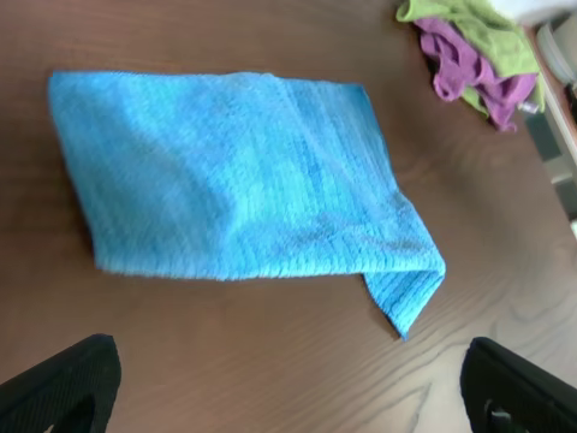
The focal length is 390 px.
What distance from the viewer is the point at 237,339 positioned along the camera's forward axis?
24.4cm

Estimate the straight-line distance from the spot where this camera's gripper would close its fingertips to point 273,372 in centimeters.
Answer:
17.1

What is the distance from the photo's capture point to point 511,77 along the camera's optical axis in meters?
0.600

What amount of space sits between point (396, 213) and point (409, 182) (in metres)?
0.081

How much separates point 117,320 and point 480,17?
66.2 centimetres

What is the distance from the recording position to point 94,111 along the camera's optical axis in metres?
0.226

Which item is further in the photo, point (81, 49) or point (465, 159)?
point (465, 159)

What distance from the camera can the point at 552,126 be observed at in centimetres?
100.3

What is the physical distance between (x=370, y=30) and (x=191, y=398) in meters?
0.469

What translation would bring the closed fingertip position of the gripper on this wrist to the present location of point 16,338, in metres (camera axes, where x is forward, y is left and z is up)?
(0.080, 0.122, -0.022)

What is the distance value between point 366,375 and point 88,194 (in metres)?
0.235

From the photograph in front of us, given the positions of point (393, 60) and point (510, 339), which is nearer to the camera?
point (510, 339)

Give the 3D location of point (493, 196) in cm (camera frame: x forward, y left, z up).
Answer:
(57.4, -30.2, 2.9)

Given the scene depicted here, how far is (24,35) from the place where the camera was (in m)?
0.221

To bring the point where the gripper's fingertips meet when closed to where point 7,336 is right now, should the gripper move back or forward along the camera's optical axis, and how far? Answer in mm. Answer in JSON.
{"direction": "forward", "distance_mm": 78}

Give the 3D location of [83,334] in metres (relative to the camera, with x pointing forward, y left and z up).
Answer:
(0.192, 0.102, -0.059)

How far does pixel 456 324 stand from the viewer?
0.404m

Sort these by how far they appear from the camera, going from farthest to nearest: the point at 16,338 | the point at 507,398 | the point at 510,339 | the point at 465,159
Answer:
the point at 465,159, the point at 510,339, the point at 16,338, the point at 507,398

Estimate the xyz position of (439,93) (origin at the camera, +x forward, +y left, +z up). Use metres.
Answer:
(0.554, -0.215, 0.175)

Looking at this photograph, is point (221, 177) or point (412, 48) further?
point (412, 48)

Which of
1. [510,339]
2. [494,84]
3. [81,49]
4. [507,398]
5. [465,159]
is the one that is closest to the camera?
[507,398]

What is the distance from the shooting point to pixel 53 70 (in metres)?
0.225

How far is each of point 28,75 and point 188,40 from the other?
12.1 cm

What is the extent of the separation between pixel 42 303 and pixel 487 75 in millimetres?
609

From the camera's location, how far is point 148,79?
10.11 inches

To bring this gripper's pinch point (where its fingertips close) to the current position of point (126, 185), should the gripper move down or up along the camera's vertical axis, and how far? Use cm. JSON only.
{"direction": "up", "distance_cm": 5.1}

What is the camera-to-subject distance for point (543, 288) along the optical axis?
0.587 m
